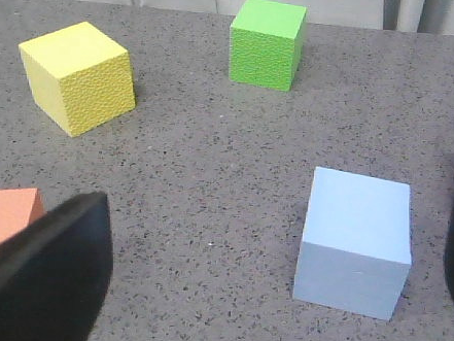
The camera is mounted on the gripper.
1. To centre the yellow cube located at 77,69 in a zoomed-in view, which direction should the view window pan, left or right?
left
2. Suppose the blue block located at 354,257 gets flicked horizontally so it leaves the picture as soon as possible. Does it go right or left?
right
3. Where should a highlight box go to cover the yellow cube located at 77,69, left or right?
left
